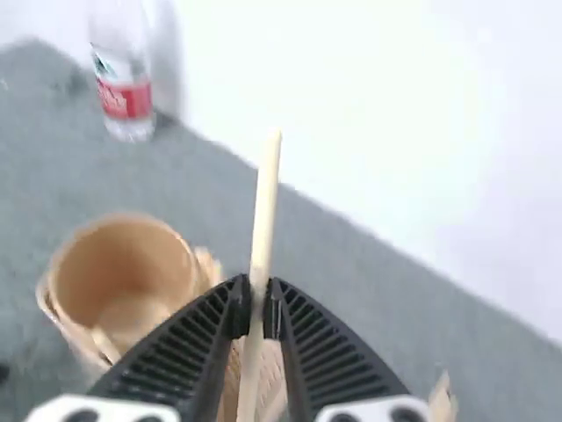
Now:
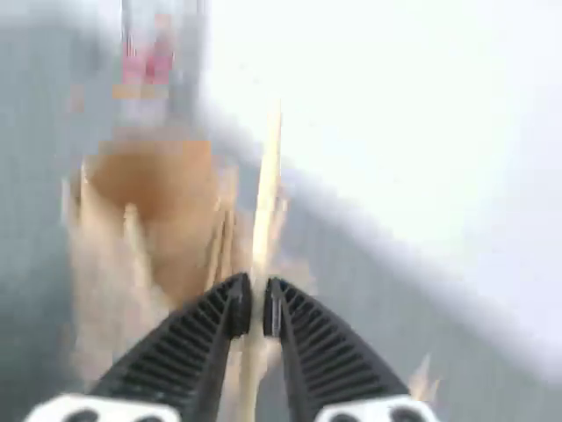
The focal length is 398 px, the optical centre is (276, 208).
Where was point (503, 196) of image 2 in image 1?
[511, 205]
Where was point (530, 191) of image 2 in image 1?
[539, 200]
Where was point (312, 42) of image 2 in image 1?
[301, 57]
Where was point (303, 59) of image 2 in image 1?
[294, 74]
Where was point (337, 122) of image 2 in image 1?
[335, 135]
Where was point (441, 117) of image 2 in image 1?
[441, 128]
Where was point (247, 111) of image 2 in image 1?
[244, 125]
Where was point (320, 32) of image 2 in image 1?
[309, 46]
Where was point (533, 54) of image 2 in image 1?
[535, 64]
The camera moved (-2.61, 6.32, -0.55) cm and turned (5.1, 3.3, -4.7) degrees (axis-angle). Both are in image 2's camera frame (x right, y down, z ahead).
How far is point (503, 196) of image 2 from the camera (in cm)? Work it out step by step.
Match in image 1: (511, 205)
Lens distortion: small
Without the rotation = (511, 205) rotated by (-5.1, -3.3, 4.7) degrees = (480, 258)
Shift in y = 258 - 196 = 62 px
Pixels from centre = 258 - 208 = 50 px
Depth = (focal length · move down - pixels from centre · move ahead) / shift = (398 · 6.32 - 50 · (-0.55)) / 62 = (2515.36 - (-27.5)) / 62 = 2542.86 / 62 = 41.0 cm
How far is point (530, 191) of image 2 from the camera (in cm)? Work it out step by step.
Match in image 1: (539, 200)
Lens distortion: small
Without the rotation = (539, 200) rotated by (-5.1, -3.3, 4.7) degrees = (507, 255)
Shift in y = 255 - 191 = 64 px
Pixels from centre = 255 - 208 = 47 px
Depth = (focal length · move down - pixels from centre · move ahead) / shift = (398 · 6.32 - 47 · (-0.55)) / 64 = (2515.36 - (-25.85)) / 64 = 2541.21 / 64 = 39.7 cm
